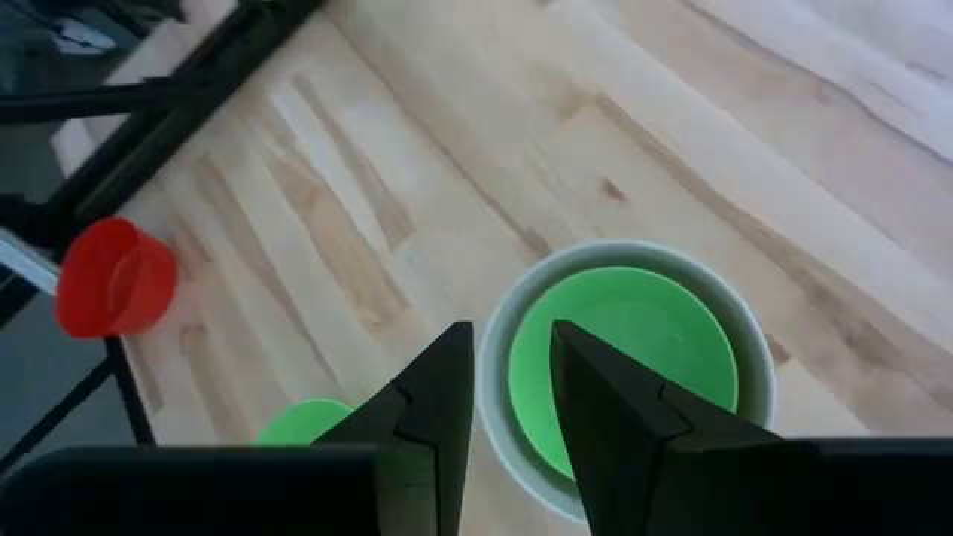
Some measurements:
* **the white bowl at (x=597, y=253) approach depth from fingertips:** 167 mm
* **forward gap from the fingertips along the approach axis to the green bowl at (x=630, y=305):** 187 mm
* **lateral correction for the white bowl at (x=597, y=253):** right
* **the green bowl at (x=630, y=305) lateral offset from the fingertips:** right by 89 mm
